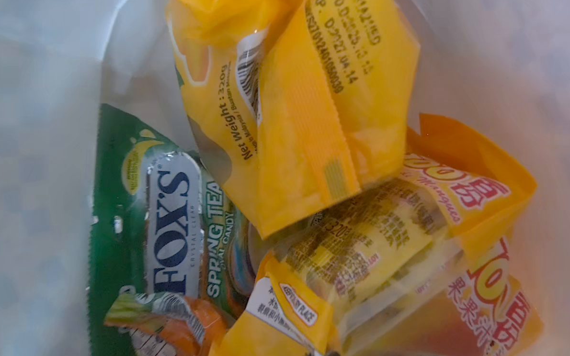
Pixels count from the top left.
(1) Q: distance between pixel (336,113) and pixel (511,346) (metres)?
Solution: 0.138 m
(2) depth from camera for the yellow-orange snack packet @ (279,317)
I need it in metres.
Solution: 0.099 m
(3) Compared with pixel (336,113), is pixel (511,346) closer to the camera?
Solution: no
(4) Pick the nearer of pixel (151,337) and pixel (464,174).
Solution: pixel (464,174)
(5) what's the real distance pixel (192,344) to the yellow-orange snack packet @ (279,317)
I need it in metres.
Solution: 0.100 m
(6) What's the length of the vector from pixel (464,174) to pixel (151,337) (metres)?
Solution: 0.173 m
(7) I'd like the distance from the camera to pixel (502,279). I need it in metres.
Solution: 0.134 m
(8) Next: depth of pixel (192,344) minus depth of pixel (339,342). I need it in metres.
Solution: 0.082 m
